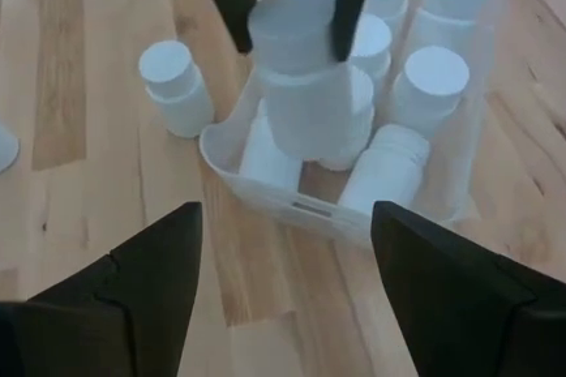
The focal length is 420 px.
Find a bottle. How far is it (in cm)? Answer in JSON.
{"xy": [170, 71], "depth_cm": 27.5}
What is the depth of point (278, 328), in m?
0.257
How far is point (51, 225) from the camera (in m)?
0.311
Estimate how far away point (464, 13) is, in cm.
26.3
